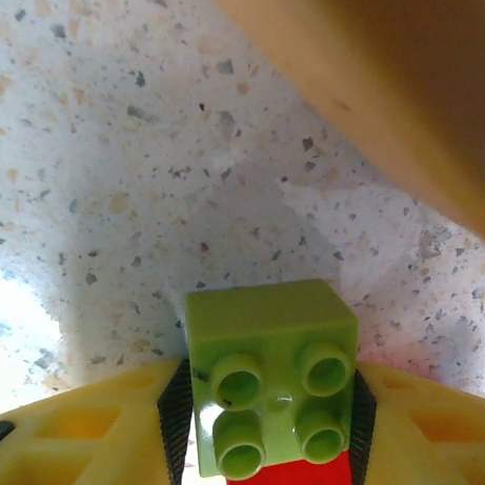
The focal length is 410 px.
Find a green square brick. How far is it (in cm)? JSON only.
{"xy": [274, 347], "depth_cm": 7.4}
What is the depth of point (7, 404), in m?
0.09
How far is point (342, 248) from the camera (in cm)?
9.2
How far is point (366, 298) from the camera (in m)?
0.10
